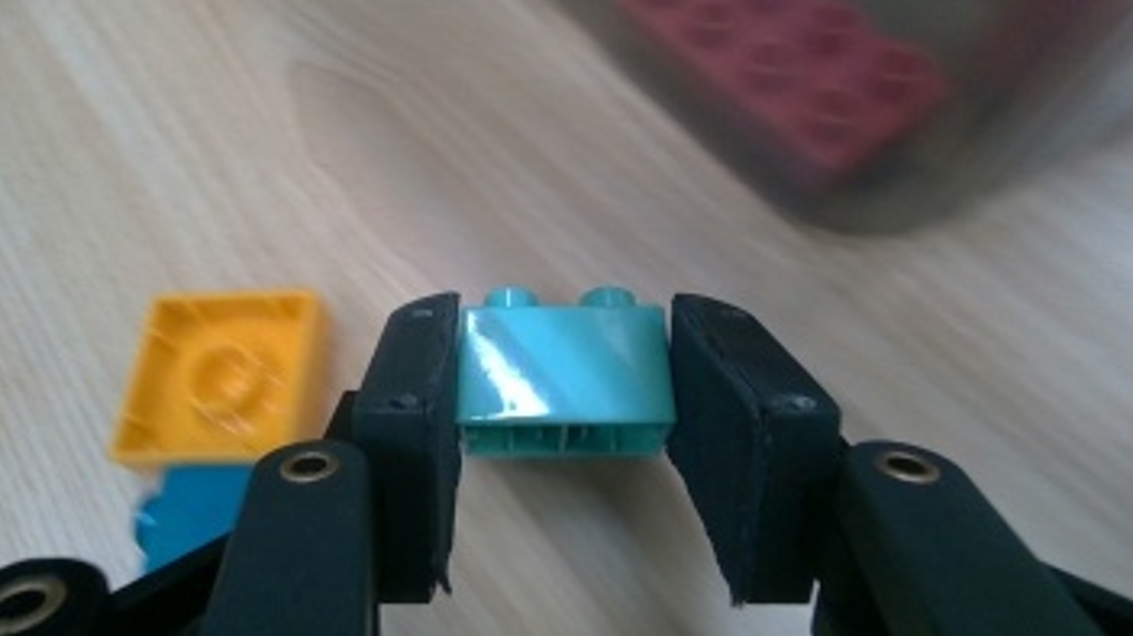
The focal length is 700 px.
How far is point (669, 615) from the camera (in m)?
0.108
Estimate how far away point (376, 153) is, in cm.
15.9
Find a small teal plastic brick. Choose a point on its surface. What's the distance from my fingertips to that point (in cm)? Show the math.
Where the fingertips would meet: pixel (563, 350), depth ≈ 11.2 cm
Small teal plastic brick: pixel (563, 369), depth ≈ 9.3 cm
Ahead = object depth − fingertip depth = 9.3 − 11.2 = -1.9 cm
Right of the fingertips ≈ -0.2 cm
Down from the fingertips ≈ 0.1 cm
Straight-line distance = √(ahead² + right² + down²) = √((-1.9)² + (-0.2)² + 0.1²) = 1.9 cm
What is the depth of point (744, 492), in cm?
7.3
